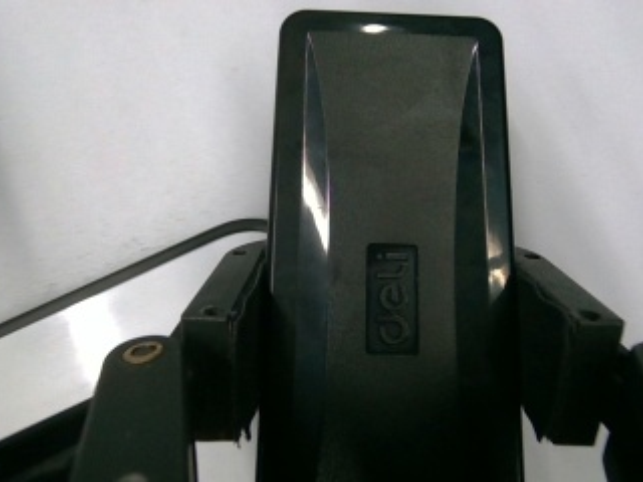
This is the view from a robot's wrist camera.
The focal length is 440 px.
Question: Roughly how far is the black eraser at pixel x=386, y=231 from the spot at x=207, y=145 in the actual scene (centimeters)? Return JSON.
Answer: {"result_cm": 6.8}

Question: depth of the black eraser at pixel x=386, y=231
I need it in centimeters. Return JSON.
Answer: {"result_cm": 7.8}

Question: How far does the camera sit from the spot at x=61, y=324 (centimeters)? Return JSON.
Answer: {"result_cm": 10.9}

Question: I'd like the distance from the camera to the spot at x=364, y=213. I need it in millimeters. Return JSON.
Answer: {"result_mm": 79}

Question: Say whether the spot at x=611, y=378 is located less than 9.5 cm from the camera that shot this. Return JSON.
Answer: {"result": true}

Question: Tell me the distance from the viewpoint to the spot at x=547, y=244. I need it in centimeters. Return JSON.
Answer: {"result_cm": 12.3}

